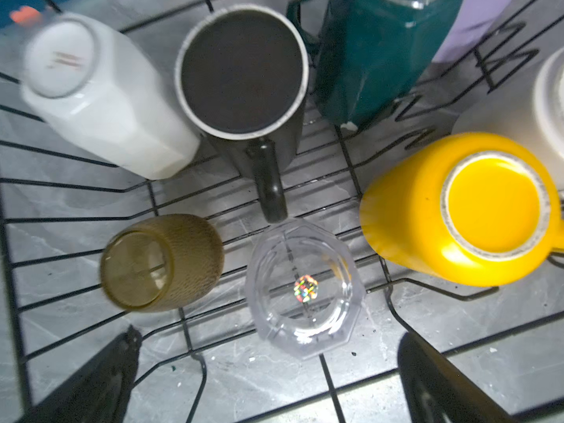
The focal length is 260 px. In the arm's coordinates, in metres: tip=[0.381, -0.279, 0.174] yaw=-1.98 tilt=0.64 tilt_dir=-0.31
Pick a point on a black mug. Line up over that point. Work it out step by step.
Black mug: pixel (242, 70)
Going straight down, the gripper lands at: (272, 313)
Offset right in the picture ≈ -0.015 m
Offset up in the picture ≈ 0.128 m
Picture right, in the arm's axes = (cos(yaw), sin(yaw)) = (cos(-1.98), sin(-1.98)) = (-0.398, -0.917)
Picture up, in the arm's axes = (-sin(yaw), cos(yaw)) = (0.917, -0.398)
Move = offset right × picture right + offset up × picture up = -0.015 × (-0.398, -0.917) + 0.128 × (0.917, -0.398) = (0.123, -0.037) m
Goal = tip + move = (0.381, -0.279) + (0.123, -0.037) = (0.504, -0.316) m
Distance to move = √(0.123² + (-0.037)²) = 0.128 m
Lined up before the move (within 0.02 m)? 0.128 ≥ 0.02, so no
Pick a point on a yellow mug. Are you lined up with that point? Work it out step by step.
Yellow mug: pixel (461, 212)
Going straight down, the gripper lands at: (272, 313)
Offset right in the picture ≈ 0.097 m
Offset up in the picture ≈ 0.050 m
Picture right, in the arm's axes = (cos(yaw), sin(yaw)) = (cos(-1.98), sin(-1.98)) = (-0.398, -0.917)
Picture up, in the arm's axes = (-sin(yaw), cos(yaw)) = (0.917, -0.398)
Move = offset right × picture right + offset up × picture up = 0.097 × (-0.398, -0.917) + 0.050 × (0.917, -0.398) = (0.007, -0.109) m
Goal = tip + move = (0.381, -0.279) + (0.007, -0.109) = (0.388, -0.388) m
Distance to move = √(0.007² + (-0.109)²) = 0.109 m
Lined up (within 0.02 m)? 0.109 ≥ 0.02, so no
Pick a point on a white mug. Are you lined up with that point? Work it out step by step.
White mug: pixel (92, 87)
Going straight down, the gripper lands at: (272, 313)
Offset right in the picture ≈ -0.096 m
Offset up in the picture ≈ 0.115 m
Picture right, in the arm's axes = (cos(yaw), sin(yaw)) = (cos(-1.98), sin(-1.98)) = (-0.398, -0.917)
Picture up, in the arm's axes = (-sin(yaw), cos(yaw)) = (0.917, -0.398)
Move = offset right × picture right + offset up × picture up = -0.096 × (-0.398, -0.917) + 0.115 × (0.917, -0.398) = (0.144, 0.042) m
Goal = tip + move = (0.381, -0.279) + (0.144, 0.042) = (0.525, -0.237) m
Distance to move = √(0.144² + 0.042²) = 0.150 m
Lined up (within 0.02 m)? 0.150 ≥ 0.02, so no
